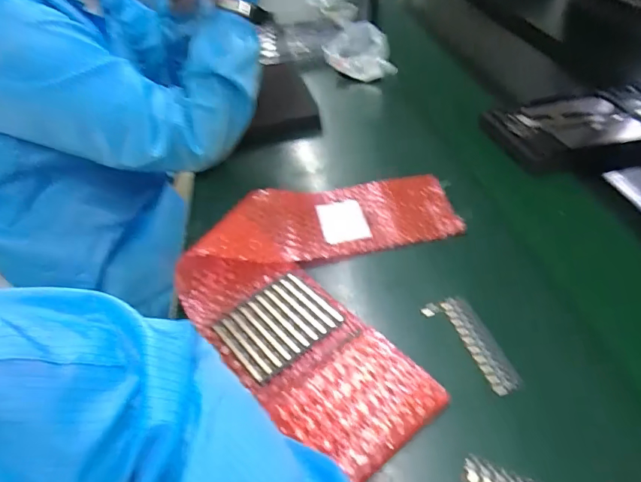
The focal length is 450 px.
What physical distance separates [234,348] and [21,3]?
441 mm

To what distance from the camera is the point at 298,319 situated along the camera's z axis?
1.390 ft

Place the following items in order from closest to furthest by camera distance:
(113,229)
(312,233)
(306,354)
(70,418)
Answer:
1. (70,418)
2. (306,354)
3. (312,233)
4. (113,229)

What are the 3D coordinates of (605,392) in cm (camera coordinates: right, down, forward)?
(34.1, 18.0, 52.4)

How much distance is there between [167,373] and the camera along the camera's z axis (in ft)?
0.930

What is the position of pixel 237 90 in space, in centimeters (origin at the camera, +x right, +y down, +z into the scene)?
(-10.6, -19.2, 57.2)

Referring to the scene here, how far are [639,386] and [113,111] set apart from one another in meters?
0.714

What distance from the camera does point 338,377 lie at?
0.368 m

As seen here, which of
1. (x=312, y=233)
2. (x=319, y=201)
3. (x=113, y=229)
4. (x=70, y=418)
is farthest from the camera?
(x=113, y=229)

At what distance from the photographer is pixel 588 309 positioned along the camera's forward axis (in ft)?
1.757

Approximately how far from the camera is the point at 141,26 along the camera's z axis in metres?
0.738

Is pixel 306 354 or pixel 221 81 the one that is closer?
pixel 306 354

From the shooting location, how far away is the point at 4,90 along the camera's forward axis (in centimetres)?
53.5

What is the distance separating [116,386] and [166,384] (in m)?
0.028

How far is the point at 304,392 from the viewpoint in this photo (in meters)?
0.363

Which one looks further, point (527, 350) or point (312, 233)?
point (527, 350)

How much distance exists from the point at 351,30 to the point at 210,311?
615 millimetres

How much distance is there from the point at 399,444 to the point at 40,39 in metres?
0.554

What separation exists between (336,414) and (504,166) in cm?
39.5

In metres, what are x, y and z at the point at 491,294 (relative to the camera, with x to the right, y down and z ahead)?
(0.220, 0.068, 0.565)

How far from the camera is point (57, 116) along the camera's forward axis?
1.824 feet

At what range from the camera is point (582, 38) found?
1183 millimetres
